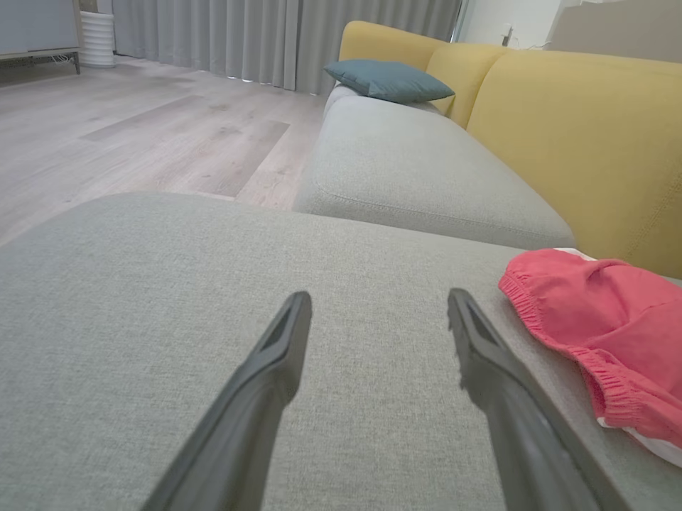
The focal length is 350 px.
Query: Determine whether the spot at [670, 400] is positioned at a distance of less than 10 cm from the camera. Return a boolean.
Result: False
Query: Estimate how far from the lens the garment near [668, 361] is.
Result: 21.3 cm
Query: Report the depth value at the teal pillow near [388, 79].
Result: 156.3 cm
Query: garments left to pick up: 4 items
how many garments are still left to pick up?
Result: There are 4 items left to pick up.
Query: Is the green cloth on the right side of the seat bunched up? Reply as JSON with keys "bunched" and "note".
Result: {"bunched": true, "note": "the cloth on the right is red-pink, not green"}
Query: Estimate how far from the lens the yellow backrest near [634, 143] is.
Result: 59.4 cm
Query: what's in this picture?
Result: A robot or hand-held gripper is over a grey and yellow sofa, with a cushion, a piece of red-pink fabric, and curtains in the background.
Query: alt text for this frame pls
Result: A gripper's two fingers reach over a grey sofa seat in a room with a wood-look floor.
